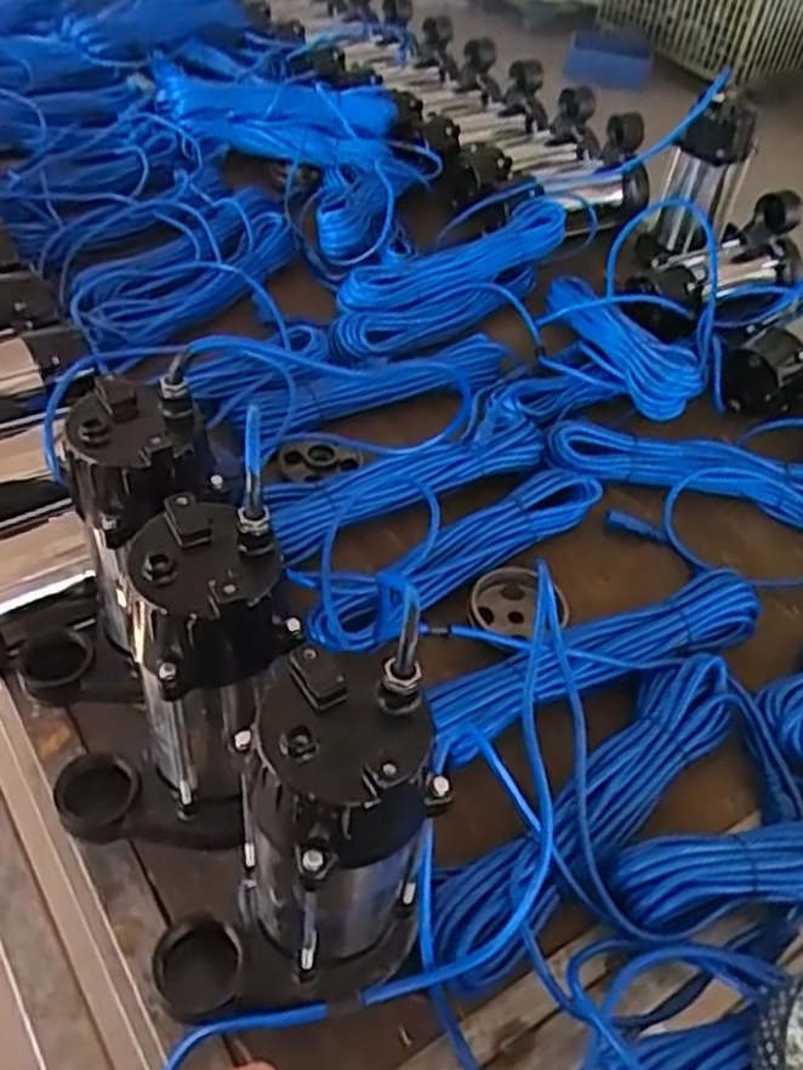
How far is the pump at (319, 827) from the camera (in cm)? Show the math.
Edges: (408, 629), (266, 1009)
Actual size ~ 21.7 cm
Apparent size = sqrt((408 - 266)**2 + (1009 - 629)**2) = 406 px
Focal length ~ 850 px
Depth = focal length * actual size / apparent size = 850 * 21.7 / 406 = 45.4 cm
